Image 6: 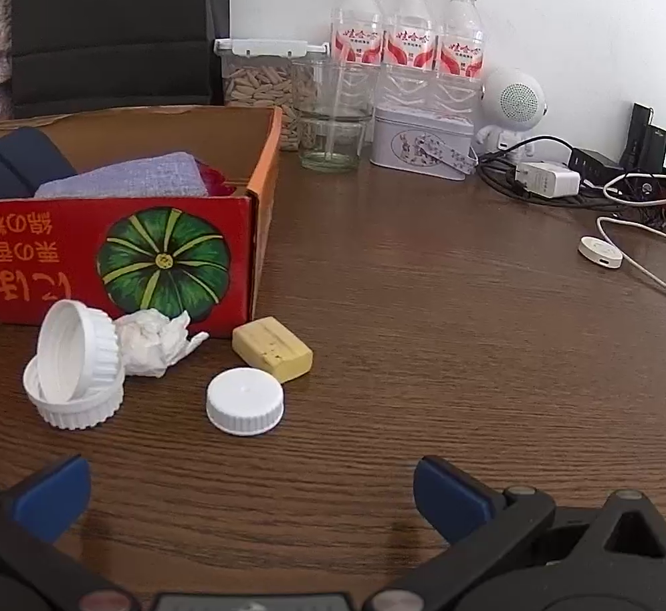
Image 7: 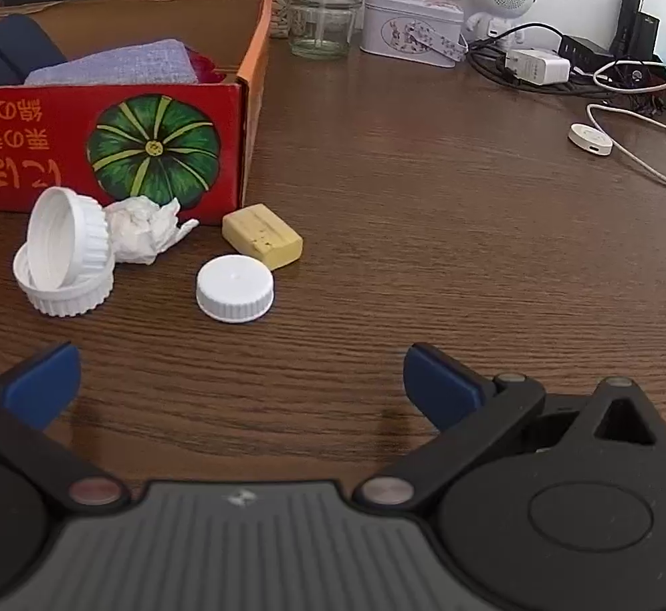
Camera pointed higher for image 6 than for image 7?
Yes.

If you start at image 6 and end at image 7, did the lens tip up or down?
Down.

